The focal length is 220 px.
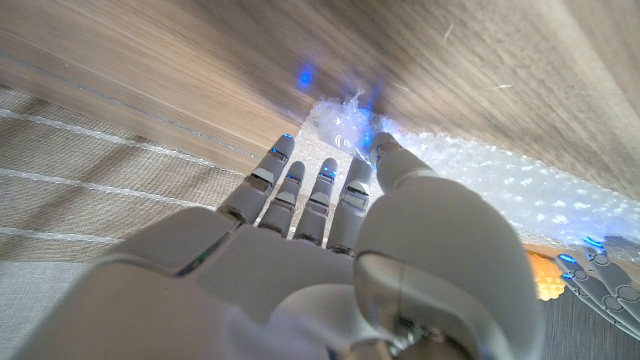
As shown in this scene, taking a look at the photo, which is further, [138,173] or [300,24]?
[138,173]

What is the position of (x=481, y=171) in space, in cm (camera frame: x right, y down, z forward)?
(10.5, -1.0, 14.8)

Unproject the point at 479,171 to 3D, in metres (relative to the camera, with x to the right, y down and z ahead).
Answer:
(0.104, -0.010, 0.148)

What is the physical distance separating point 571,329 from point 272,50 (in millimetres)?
2204

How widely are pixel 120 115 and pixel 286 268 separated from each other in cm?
48.6

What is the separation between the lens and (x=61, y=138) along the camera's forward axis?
468mm

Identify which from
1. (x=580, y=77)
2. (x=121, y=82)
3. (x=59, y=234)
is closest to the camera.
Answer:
(x=580, y=77)

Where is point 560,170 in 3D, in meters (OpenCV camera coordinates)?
(0.154, -0.010, 0.144)

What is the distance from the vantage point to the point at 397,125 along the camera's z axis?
0.146 m

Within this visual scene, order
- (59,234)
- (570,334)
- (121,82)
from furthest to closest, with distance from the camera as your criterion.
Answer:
(570,334) > (59,234) > (121,82)

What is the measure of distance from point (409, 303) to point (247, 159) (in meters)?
0.413

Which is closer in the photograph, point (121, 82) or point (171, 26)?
point (171, 26)

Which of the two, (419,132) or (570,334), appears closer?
(419,132)

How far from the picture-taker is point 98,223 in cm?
49.9

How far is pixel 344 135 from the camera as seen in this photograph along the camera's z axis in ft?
0.453

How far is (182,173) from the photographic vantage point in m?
0.568

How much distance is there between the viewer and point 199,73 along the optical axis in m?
0.171

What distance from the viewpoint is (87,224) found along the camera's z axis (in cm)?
49.0

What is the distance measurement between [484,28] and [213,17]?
0.122 metres

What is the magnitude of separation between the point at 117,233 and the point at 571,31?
727mm

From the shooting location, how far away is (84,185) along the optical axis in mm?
486

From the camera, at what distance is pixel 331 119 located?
0.457 ft

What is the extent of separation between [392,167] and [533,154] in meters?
0.122
